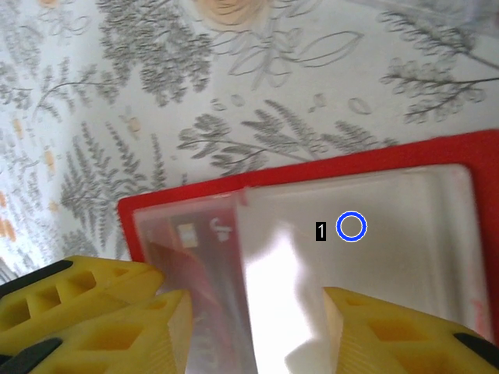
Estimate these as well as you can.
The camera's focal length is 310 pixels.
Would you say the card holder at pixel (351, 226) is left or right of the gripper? Right.
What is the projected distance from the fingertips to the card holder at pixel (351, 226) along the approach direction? 0.6 in.
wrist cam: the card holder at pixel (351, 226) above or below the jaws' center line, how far 0.7 in up.
